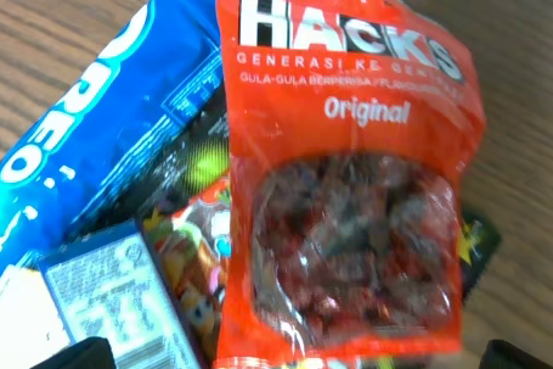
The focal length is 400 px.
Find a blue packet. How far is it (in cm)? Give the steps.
Pixel: (91, 144)
Endpoints: (21, 138), (100, 212)
Apparent span = √((100 − 21)² + (212 − 138)²) = 108 px
True span ≈ 3.9 cm
Distance from the camera = focal length × true span ÷ apparent span = 400 × 3.9 ÷ 108 = 14.4 cm
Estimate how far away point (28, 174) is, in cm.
14.3
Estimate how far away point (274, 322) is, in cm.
14.9
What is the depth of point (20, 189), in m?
0.143
